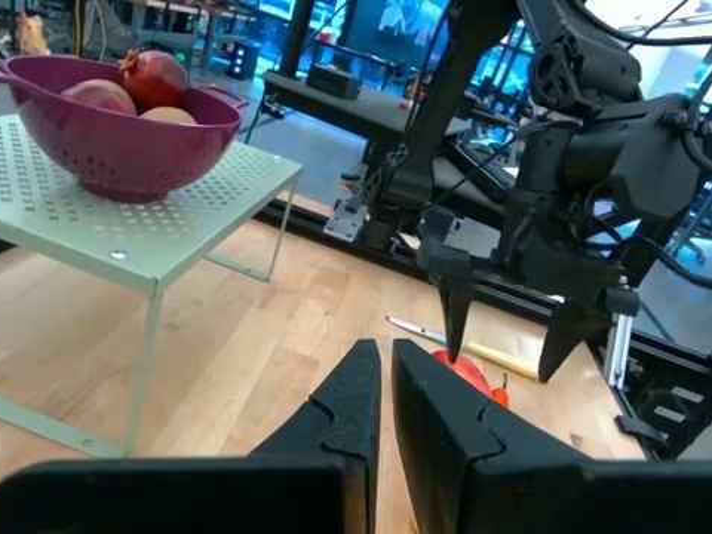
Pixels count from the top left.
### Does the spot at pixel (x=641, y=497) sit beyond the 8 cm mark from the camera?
nope

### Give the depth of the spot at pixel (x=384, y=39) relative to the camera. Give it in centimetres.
119.7

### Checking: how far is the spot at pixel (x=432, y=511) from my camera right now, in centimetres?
7.5

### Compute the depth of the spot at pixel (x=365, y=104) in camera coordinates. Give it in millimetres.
1264

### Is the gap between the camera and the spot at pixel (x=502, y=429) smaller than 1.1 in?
nope

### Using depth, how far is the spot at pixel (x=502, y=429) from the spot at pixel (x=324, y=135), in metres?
4.034

